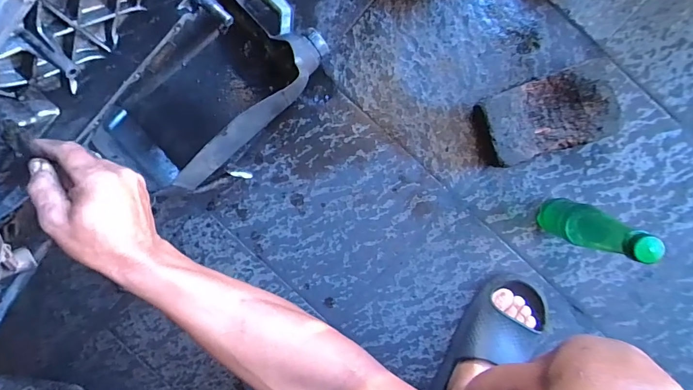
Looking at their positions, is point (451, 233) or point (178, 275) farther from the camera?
point (451, 233)

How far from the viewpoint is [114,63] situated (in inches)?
16.22

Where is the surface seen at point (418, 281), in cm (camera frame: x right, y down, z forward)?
(11.7, 13.9, 62.9)

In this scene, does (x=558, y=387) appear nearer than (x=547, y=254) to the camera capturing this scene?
Yes

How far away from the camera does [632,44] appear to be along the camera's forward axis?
1.805 feet

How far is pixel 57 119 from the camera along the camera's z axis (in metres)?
0.409

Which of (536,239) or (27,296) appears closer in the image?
(536,239)

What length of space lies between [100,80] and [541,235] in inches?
24.51

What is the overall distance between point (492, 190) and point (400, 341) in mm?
287

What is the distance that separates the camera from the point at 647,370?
10.17 inches

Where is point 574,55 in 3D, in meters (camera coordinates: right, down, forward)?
(0.325, -0.198, 0.555)

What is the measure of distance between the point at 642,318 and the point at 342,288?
476 millimetres

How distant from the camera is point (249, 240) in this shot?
2.141ft

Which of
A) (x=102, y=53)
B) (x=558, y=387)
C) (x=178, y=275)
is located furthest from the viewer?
(x=102, y=53)

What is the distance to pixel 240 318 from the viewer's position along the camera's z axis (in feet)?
1.148

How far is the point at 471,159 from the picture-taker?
0.594m

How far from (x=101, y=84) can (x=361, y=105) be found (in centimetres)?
34.4

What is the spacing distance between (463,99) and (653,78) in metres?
0.265

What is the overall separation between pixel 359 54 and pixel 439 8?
0.438 feet

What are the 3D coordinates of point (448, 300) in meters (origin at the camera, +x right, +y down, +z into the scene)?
(0.164, 0.170, 0.630)

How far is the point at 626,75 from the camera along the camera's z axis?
0.556 metres

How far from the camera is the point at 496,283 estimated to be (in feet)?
2.012

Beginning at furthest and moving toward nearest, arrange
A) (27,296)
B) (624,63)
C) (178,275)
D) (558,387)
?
1. (27,296)
2. (624,63)
3. (178,275)
4. (558,387)
